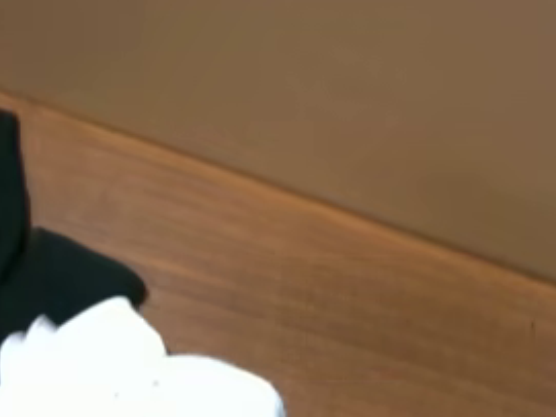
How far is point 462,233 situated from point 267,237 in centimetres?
14.1

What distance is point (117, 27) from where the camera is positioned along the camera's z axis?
1.399 ft

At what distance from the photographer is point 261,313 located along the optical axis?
440mm

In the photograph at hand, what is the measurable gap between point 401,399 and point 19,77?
35.5cm

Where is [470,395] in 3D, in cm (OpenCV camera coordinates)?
(12.5, 12.2, 42.8)

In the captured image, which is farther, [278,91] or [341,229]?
[341,229]

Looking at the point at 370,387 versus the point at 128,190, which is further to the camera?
the point at 128,190

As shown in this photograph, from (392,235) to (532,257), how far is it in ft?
0.331

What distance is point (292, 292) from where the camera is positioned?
45.2 cm

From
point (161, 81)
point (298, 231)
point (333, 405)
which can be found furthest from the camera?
point (298, 231)

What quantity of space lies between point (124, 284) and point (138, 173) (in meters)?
0.101

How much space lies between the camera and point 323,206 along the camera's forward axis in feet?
1.639

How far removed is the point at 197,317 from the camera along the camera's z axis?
1.412ft

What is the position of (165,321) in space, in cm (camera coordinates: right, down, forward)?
(-7.2, 7.3, 42.5)

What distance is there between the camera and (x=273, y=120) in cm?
44.9

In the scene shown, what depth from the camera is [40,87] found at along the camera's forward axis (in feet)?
1.628

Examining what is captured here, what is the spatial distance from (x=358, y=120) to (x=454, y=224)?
0.370 ft

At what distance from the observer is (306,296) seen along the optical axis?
0.453m

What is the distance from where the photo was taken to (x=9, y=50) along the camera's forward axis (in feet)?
1.560

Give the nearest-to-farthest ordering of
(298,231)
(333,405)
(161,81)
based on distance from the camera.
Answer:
(333,405) → (161,81) → (298,231)

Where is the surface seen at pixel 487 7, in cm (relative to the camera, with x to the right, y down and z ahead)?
(10.6, -10.2, 34.0)

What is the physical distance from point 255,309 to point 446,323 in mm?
133

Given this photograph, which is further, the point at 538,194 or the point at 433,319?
the point at 433,319
